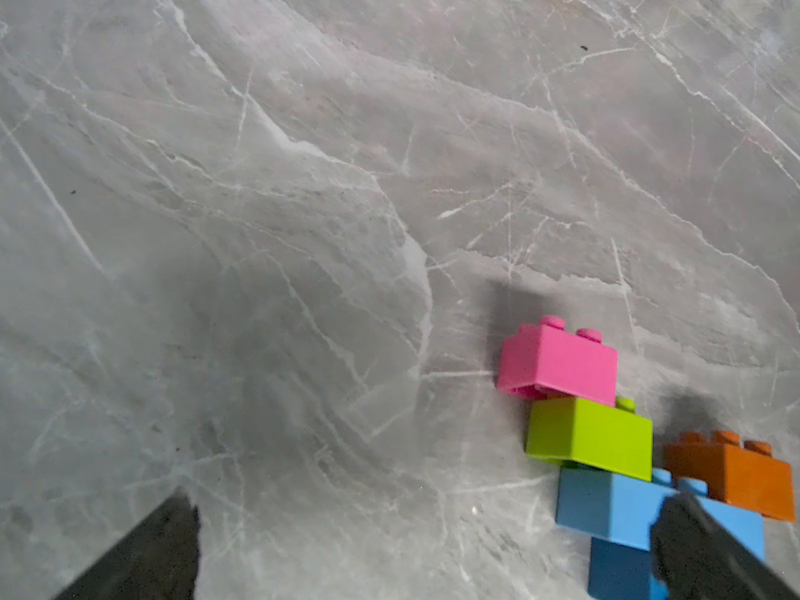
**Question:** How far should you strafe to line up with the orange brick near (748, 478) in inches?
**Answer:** right by 4 inches

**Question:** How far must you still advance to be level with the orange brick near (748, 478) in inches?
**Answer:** 2 inches

